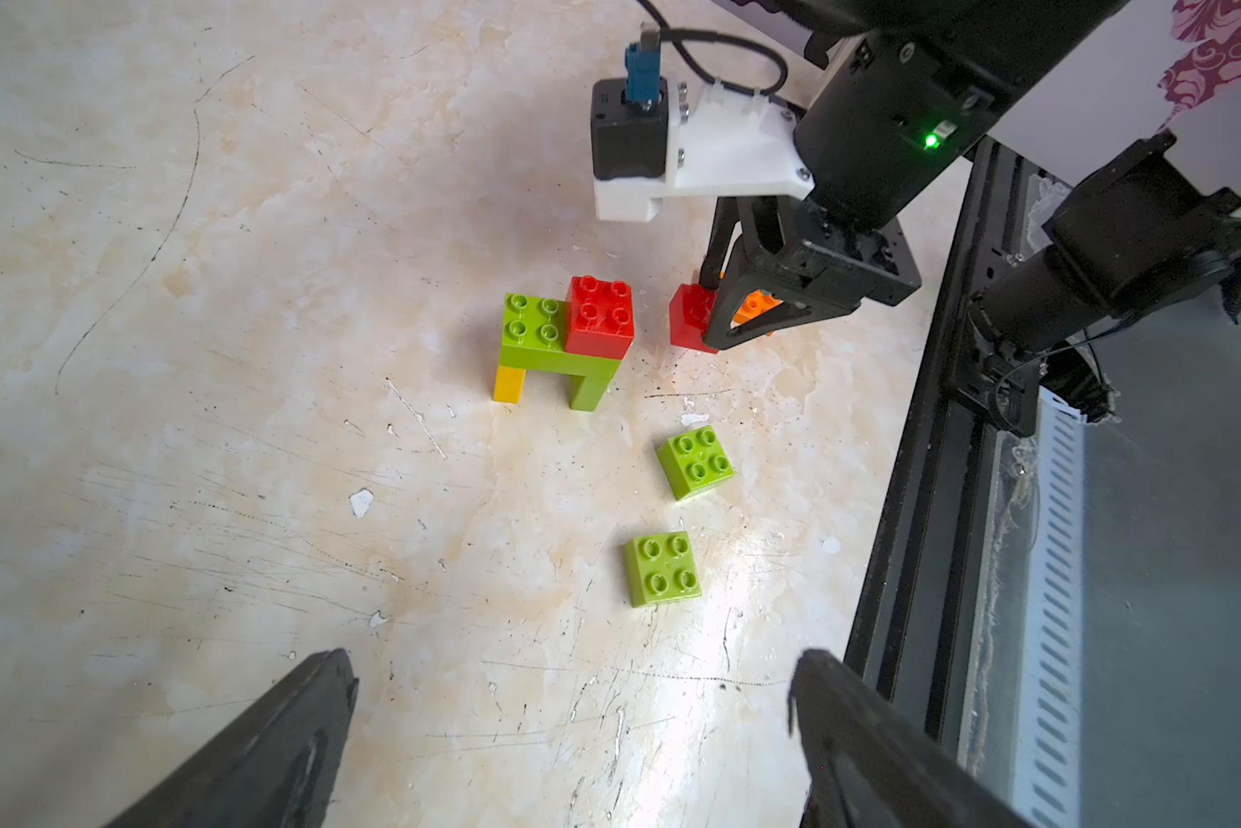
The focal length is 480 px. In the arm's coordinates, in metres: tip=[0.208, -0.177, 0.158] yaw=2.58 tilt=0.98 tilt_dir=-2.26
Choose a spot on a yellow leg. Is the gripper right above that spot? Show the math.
Yellow leg: at (509, 384)
Going straight down, the gripper lands at: (506, 684)
Error right in the picture ≈ -0.008 m
Error up in the picture ≈ 0.142 m
Picture right, in the arm's axes = (cos(yaw), sin(yaw)) = (cos(2.58), sin(2.58)) = (-0.846, 0.533)
Picture up, in the arm's axes = (-sin(yaw), cos(yaw)) = (-0.533, -0.846)
Move = error right × picture right + error up × picture up = -0.008 × (-0.846, 0.533) + 0.142 × (-0.533, -0.846) = (-0.069, -0.124) m
Target = tip + move = (0.208, -0.177) + (-0.069, -0.124) = (0.139, -0.301) m
Length of the move = √((-0.069)² + (-0.124)²) = 0.142 m
Lined up (within 0.02 m)? 0.142 ≥ 0.02, so no
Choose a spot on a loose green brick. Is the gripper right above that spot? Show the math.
Loose green brick: at (695, 461)
Going straight down, the gripper lands at: (506, 684)
Error right in the picture ≈ 0.102 m
Error up in the picture ≈ 0.106 m
Picture right, in the arm's axes = (cos(yaw), sin(yaw)) = (cos(2.58), sin(2.58)) = (-0.846, 0.533)
Picture up, in the arm's axes = (-sin(yaw), cos(yaw)) = (-0.533, -0.846)
Move = error right × picture right + error up × picture up = 0.102 × (-0.846, 0.533) + 0.106 × (-0.533, -0.846) = (-0.143, -0.035) m
Target = tip + move = (0.208, -0.177) + (-0.143, -0.035) = (0.065, -0.212) m
Length of the move = √((-0.143)² + (-0.035)²) = 0.147 m
Lined up (within 0.02 m)? 0.147 ≥ 0.02, so no
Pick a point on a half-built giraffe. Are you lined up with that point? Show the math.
Half-built giraffe: at (562, 348)
Going straight down, the gripper lands at: (506, 684)
Error right in the picture ≈ 0.017 m
Error up in the picture ≈ 0.142 m
Picture right, in the arm's axes = (cos(yaw), sin(yaw)) = (cos(2.58), sin(2.58)) = (-0.846, 0.533)
Picture up, in the arm's axes = (-sin(yaw), cos(yaw)) = (-0.533, -0.846)
Move = error right × picture right + error up × picture up = 0.017 × (-0.846, 0.533) + 0.142 × (-0.533, -0.846) = (-0.090, -0.111) m
Target = tip + move = (0.208, -0.177) + (-0.090, -0.111) = (0.118, -0.288) m
Length of the move = √((-0.090)² + (-0.111)²) = 0.143 m
Lined up (within 0.02 m)? 0.143 ≥ 0.02, so no
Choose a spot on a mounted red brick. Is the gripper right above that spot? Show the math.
Mounted red brick: at (600, 315)
Going straight down, the gripper lands at: (506, 684)
Error right in the picture ≈ 0.033 m
Error up in the picture ≈ 0.152 m
Picture right, in the arm's axes = (cos(yaw), sin(yaw)) = (cos(2.58), sin(2.58)) = (-0.846, 0.533)
Picture up, in the arm's axes = (-sin(yaw), cos(yaw)) = (-0.533, -0.846)
Move = error right × picture right + error up × picture up = 0.033 × (-0.846, 0.533) + 0.152 × (-0.533, -0.846) = (-0.109, -0.111) m
Target = tip + move = (0.208, -0.177) + (-0.109, -0.111) = (0.099, -0.288) m
Length of the move = √((-0.109)² + (-0.111)²) = 0.156 m
Lined up (within 0.02 m)? 0.156 ≥ 0.02, so no
